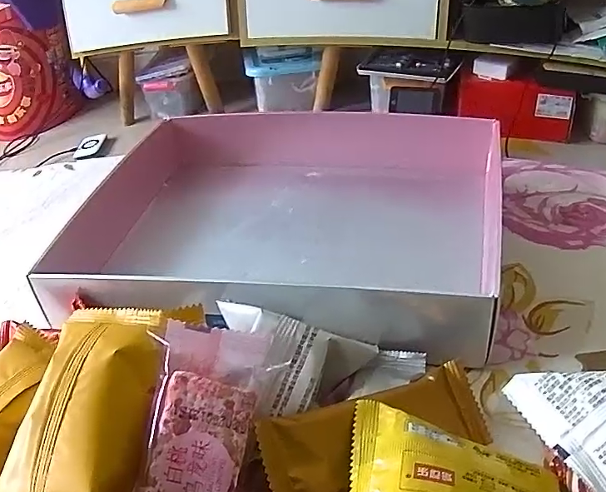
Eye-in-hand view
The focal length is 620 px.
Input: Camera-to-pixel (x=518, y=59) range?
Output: 1137 mm.
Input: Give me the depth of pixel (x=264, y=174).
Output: 468 mm.
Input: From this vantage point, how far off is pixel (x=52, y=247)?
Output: 349 mm.
